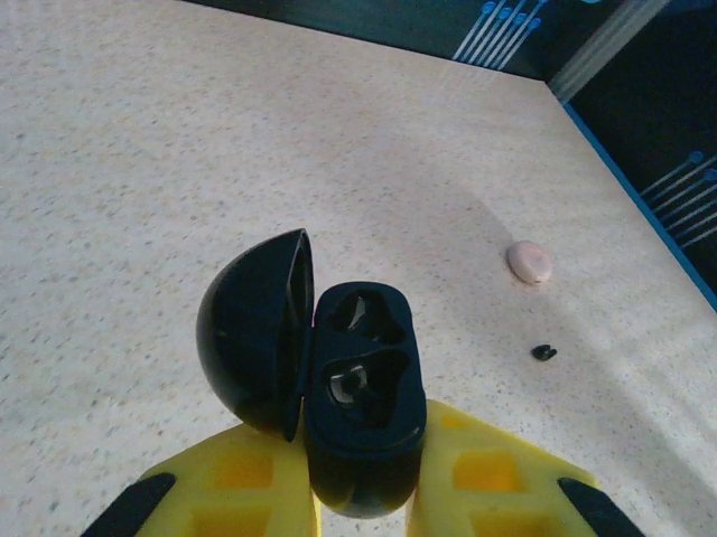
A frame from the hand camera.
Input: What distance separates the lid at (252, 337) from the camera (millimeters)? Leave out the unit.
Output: 63
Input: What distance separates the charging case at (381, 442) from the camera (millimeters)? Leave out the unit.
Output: 63
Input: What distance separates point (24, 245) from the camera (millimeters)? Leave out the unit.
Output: 262
